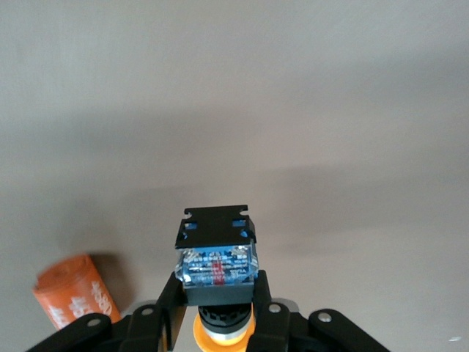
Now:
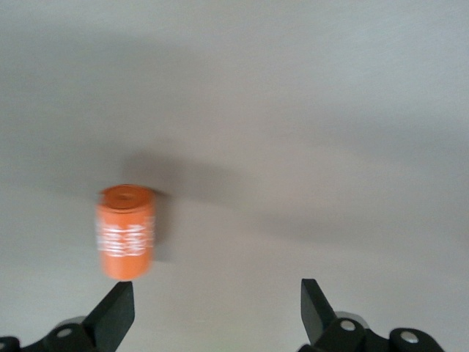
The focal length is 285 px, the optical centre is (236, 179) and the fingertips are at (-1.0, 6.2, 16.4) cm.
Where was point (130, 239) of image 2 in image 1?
[76, 313]
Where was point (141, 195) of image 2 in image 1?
[76, 265]
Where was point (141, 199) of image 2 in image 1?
[76, 268]
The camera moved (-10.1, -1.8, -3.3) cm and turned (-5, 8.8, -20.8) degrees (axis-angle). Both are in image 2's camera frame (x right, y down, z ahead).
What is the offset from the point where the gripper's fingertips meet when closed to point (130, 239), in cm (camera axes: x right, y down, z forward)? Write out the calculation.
In image 1: (76, 313)
Lens distortion: small
Without the rotation = (76, 313) rotated by (5, -8.8, 20.8) degrees = (-19, 220)
Disparity in x = -19 − 130 = -149 px
Pixels from centre = -19 − 236 = -255 px
Depth = (focal length × move right − pixels from centre × move ahead) / disparity = (285 × (-10.1) − (-255) × (-3.3)) / (-149) = (-2878.5 − 841.5) / (-149) = -3720 / (-149) = 25.0 cm
Right of the camera ≈ -9.4 cm
Down from the camera ≈ 5.4 cm
From the fingertips = (right, down, depth) − fingertips = (-9.4, 5.4, 25.0) − (-1.0, 6.2, 16.4) = (-8.4, -0.8, 8.6) cm
Between the fingers? no
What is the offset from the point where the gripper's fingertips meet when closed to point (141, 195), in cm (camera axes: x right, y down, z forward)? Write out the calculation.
In image 1: (76, 265)
Lens distortion: small
Without the rotation = (76, 265) rotated by (5, -8.8, 20.8) degrees = (-2, 171)
Disparity in x = -2 − 141 = -143 px
Pixels from centre = -2 − 236 = -238 px
Depth = (focal length × move right − pixels from centre × move ahead) / disparity = (285 × (-10.1) − (-238) × (-3.3)) / (-143) = (-2878.5 − 785.4) / (-143) = -3663.9 / (-143) = 25.6 cm
Right of the camera = (x − centre x) × depth / focal length = (141 − 236) × 25.6 / 285 = -8.5 cm
Down from the camera = (y − centre y) × depth / focal length = (195 − 179) × 25.6 / 285 = 1.4 cm
From the fingertips = (right, down, depth) − fingertips = (-8.5, 1.4, 25.6) − (-1.0, 6.2, 16.4) = (-7.5, -4.8, 9.2) cm
Between the fingers? no
